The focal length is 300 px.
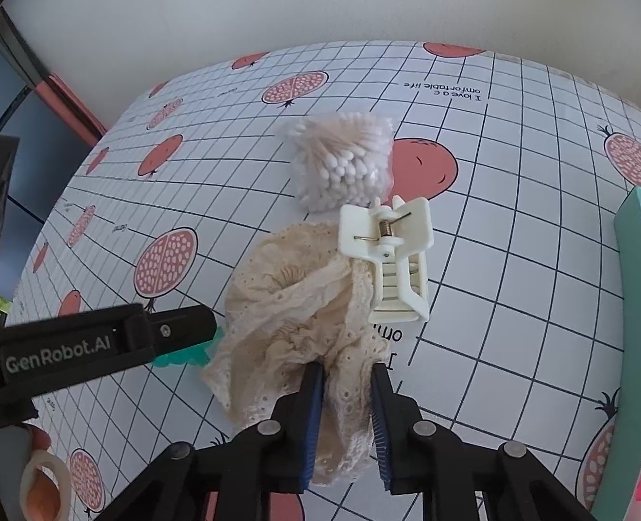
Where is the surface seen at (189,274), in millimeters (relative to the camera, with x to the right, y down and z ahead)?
(-92, 8, 196)

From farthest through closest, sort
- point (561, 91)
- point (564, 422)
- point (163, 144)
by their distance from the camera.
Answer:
point (163, 144) > point (561, 91) > point (564, 422)

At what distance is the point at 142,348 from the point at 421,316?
11.3cm

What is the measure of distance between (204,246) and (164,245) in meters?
0.049

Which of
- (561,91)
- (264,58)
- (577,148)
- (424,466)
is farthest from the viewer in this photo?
(264,58)

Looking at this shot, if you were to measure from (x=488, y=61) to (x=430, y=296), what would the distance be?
0.867ft

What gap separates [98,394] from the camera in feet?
0.589

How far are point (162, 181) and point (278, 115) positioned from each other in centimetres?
13.5

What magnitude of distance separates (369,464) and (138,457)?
0.158 metres

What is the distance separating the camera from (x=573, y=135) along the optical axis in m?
0.152

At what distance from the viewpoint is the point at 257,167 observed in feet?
0.740

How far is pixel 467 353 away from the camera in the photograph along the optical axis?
118mm

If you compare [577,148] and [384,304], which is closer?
[384,304]

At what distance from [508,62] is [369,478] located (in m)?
0.362

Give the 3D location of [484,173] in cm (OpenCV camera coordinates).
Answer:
(10.0, -5.7, 15.9)

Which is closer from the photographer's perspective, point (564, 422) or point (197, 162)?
point (564, 422)

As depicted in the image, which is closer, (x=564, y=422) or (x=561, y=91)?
(x=564, y=422)

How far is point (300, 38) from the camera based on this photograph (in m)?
0.391

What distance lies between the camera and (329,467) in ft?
0.321

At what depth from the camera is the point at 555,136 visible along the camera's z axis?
0.512 feet

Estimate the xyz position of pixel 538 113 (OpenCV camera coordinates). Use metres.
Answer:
(0.169, -0.124, 0.170)

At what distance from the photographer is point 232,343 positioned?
0.109m

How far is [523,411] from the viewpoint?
0.316 ft
